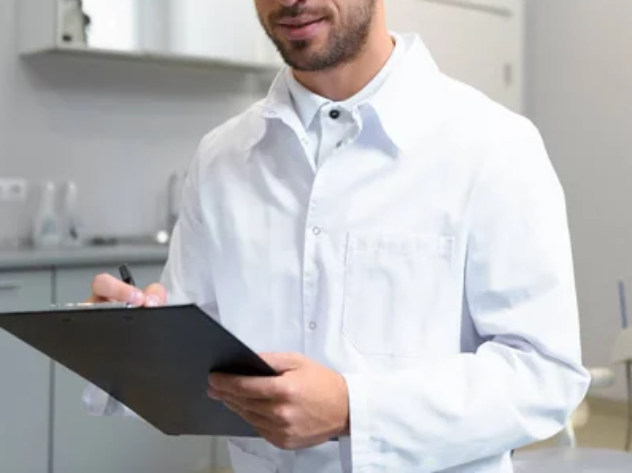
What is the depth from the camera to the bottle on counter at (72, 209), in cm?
385.0
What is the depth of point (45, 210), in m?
3.77
